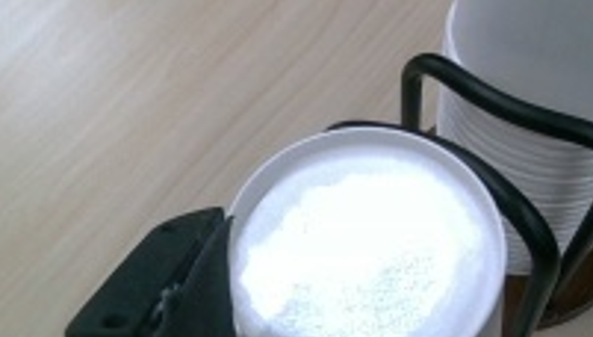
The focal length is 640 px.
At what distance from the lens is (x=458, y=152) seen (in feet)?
0.491

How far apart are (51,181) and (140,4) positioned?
0.405 ft

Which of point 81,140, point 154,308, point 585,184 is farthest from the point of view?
point 81,140

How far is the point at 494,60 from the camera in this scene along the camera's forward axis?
17.5 centimetres

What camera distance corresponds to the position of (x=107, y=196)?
0.321 meters

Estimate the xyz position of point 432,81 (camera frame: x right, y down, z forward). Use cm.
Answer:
(7.1, -4.5, 33.0)

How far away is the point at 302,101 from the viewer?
0.336 meters

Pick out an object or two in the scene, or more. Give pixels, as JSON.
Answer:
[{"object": "white cups", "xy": [367, 300]}]

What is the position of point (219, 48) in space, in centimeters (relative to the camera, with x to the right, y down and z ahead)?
(-4.1, -6.5, 36.4)

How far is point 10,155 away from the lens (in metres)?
0.344

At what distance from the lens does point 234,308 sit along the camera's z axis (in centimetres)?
9.7

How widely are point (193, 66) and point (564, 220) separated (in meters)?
0.220

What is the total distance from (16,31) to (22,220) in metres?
0.131

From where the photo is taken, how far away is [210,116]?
0.339 m

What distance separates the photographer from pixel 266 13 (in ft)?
1.229

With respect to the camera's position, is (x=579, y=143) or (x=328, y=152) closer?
(x=328, y=152)

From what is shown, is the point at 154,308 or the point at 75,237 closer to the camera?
the point at 154,308

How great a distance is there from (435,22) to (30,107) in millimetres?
223
